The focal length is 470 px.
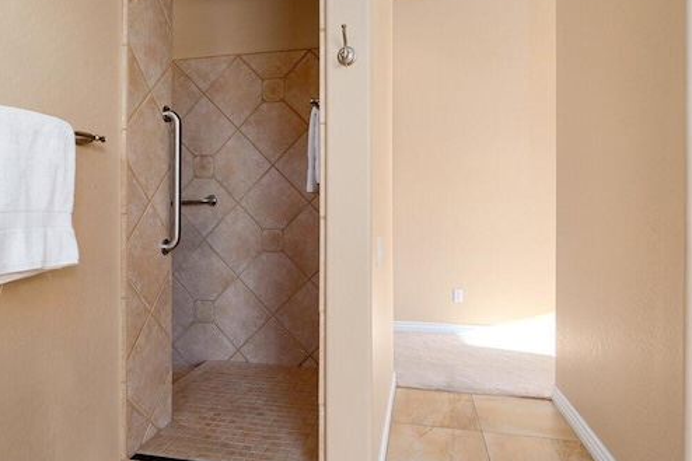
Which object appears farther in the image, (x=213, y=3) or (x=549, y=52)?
(x=549, y=52)

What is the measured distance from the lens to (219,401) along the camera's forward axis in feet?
7.49

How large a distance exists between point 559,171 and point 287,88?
157cm

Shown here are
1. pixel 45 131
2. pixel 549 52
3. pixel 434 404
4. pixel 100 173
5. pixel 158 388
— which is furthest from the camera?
pixel 549 52

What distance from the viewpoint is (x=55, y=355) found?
1.40 meters

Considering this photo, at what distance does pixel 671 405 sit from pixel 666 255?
46cm

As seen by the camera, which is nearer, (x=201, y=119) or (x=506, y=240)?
(x=201, y=119)

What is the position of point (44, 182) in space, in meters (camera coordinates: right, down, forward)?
(-0.82, -0.13, 1.19)

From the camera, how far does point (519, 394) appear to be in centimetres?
276

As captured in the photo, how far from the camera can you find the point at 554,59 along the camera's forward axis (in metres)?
3.94

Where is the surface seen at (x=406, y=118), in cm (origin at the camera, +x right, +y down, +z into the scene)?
(53, -100, 415)

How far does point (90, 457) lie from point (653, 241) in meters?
2.03

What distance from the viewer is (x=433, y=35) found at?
4056 mm

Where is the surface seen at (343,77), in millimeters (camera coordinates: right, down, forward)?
(-10, -507, 1524)

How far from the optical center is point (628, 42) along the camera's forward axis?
69.3 inches

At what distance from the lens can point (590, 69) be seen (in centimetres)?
210

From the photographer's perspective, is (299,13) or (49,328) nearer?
(49,328)

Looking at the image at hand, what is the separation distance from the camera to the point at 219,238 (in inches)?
113

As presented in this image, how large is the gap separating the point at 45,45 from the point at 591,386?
8.10 feet

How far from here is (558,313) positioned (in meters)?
2.61

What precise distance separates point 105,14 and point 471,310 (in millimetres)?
3547

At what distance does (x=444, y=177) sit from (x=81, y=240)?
3.21 m

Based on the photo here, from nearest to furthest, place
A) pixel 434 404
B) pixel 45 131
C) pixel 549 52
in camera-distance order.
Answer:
1. pixel 45 131
2. pixel 434 404
3. pixel 549 52
